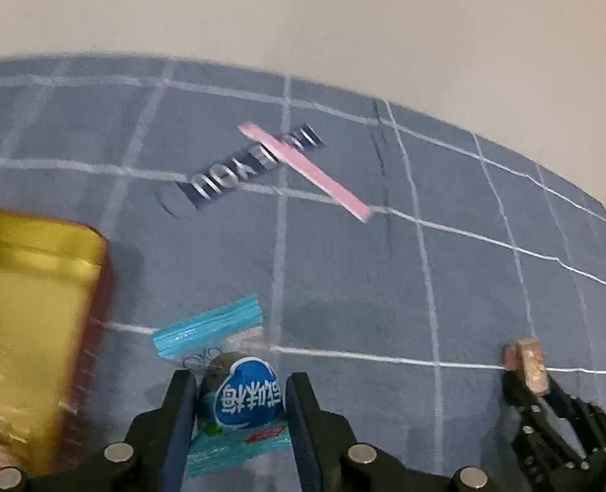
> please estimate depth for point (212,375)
10.8 cm.
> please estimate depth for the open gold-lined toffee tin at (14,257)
20.3 cm.
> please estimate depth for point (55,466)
12.5 cm.
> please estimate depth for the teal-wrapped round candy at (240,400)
10.5 cm.
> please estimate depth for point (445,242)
32.0 cm.
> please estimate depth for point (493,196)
38.1 cm.
